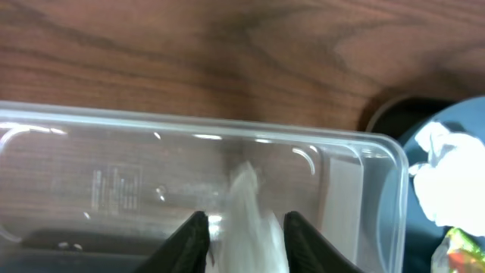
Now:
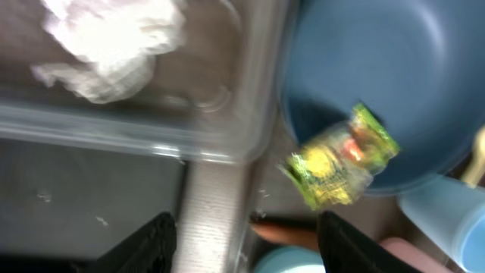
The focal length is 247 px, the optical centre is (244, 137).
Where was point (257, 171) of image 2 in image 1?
out of view
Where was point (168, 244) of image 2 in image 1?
on the gripper
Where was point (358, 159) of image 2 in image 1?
out of view
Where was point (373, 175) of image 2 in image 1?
out of view
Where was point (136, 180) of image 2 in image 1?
out of view
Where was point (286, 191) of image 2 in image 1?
out of view
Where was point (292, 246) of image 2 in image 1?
out of view
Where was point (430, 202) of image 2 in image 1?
out of view
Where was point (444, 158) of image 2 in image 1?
out of view
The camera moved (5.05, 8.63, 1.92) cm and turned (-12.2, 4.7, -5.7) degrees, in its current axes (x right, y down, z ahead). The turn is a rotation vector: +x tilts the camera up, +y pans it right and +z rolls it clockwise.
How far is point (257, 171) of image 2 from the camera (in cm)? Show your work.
Same point in image 1: out of view, so can't triangulate
Depth ~ 25.6 cm
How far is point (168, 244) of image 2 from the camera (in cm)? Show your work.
Same point in image 1: it moves with the camera, so can't triangulate
Depth ~ 8.8 cm
